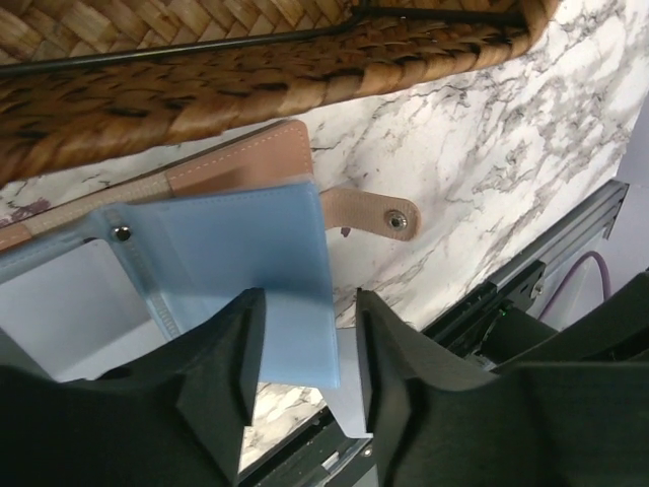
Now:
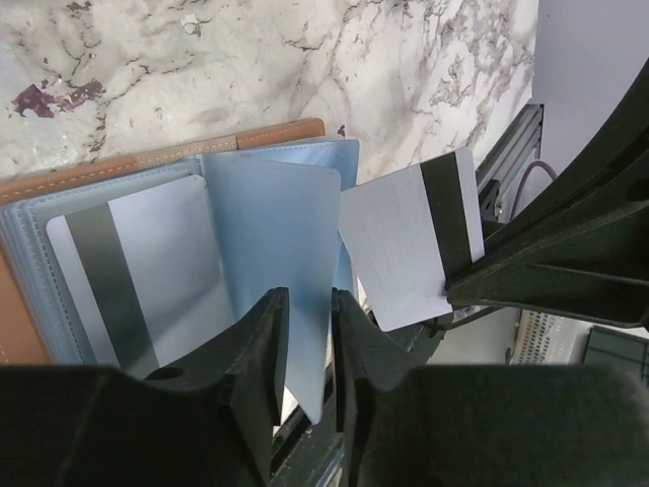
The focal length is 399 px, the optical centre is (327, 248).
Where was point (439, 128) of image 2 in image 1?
[479, 215]
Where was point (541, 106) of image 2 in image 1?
[625, 184]
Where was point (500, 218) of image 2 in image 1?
[537, 300]
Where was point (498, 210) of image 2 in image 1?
[536, 293]
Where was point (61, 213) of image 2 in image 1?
out of view
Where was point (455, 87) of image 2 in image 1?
[511, 173]
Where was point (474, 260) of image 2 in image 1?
hidden
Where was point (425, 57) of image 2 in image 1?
[477, 145]
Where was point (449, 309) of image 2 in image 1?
hidden
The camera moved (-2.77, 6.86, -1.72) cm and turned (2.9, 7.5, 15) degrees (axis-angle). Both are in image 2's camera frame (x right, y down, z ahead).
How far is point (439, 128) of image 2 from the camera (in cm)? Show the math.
Match in image 1: (479, 215)
Lens distortion: small
With the camera's turn undone = (479, 215) rotated by (-2.9, -7.5, -15) degrees = (411, 206)
Parallax in y = 206 − 128 = 78 px
Pixels from centre = 206 − 248 = -42 px
Depth = (focal length × move down − pixels from centre × move ahead) ÷ parallax = (399 × 6.86 − (-42) × (-1.72)) ÷ 78 = (2737.14 − 72.24) ÷ 78 = 2664.9 ÷ 78 = 34.2 cm
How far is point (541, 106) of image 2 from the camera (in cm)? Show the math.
Match in image 1: (625, 184)
Lens distortion: small
With the camera's turn undone = (625, 184) rotated by (-2.9, -7.5, -15) degrees = (527, 147)
Parallax in y = 147 − 106 = 41 px
Pixels from centre = 147 − 248 = -101 px
Depth = (focal length × move down − pixels from centre × move ahead) ÷ parallax = (399 × 6.86 − (-101) × (-1.72)) ÷ 41 = (2737.14 − 173.72) ÷ 41 = 2563.42 ÷ 41 = 62.5 cm
